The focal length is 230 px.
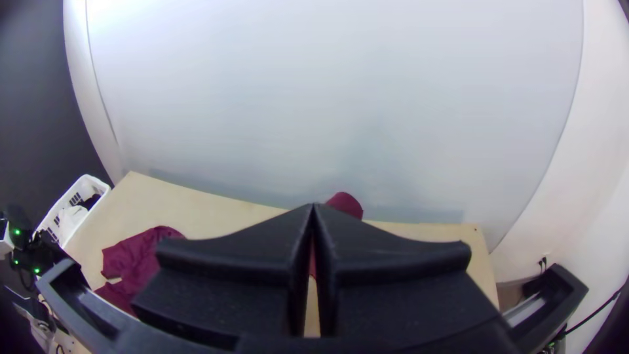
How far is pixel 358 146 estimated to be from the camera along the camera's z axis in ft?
1.820

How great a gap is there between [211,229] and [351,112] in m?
0.443

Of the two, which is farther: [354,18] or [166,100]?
[166,100]

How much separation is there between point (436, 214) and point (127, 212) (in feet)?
3.234

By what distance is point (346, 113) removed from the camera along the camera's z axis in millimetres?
515

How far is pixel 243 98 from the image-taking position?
553 millimetres

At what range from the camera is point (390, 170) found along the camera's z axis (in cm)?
57.1

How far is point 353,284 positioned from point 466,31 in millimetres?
510

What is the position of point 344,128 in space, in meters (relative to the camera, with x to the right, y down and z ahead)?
(0.070, -0.053, 0.537)

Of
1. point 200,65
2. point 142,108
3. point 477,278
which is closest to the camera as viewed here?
point 477,278

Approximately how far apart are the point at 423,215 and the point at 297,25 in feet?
2.099

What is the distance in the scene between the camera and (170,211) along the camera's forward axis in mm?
532

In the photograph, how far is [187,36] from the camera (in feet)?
1.572

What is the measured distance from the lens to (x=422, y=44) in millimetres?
387

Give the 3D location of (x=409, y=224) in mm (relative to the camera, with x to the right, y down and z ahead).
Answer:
(228, 179, 488)

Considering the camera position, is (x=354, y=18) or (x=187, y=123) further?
(x=187, y=123)

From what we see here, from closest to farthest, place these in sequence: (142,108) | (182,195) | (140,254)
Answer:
(140,254), (182,195), (142,108)

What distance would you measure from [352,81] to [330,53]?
77 mm

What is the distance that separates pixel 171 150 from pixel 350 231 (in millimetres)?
877

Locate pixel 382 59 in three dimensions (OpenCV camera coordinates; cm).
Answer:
(14.0, -18.8, 42.8)

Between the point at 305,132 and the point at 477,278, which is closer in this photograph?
the point at 477,278

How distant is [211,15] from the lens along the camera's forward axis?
0.439 metres

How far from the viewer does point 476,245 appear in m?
0.403
